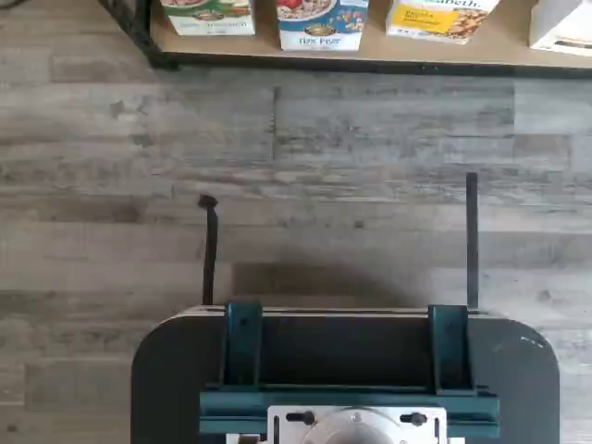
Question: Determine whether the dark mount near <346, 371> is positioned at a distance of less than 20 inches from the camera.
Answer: no

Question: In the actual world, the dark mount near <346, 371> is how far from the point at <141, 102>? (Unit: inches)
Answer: 24.6 inches

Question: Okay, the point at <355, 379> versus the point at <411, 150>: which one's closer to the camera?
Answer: the point at <355, 379>

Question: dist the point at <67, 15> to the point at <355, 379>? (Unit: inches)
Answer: 32.3 inches

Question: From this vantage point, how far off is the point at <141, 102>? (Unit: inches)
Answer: 39.3 inches

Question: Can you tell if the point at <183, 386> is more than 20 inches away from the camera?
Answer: yes

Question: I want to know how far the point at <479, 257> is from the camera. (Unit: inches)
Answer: 38.5 inches

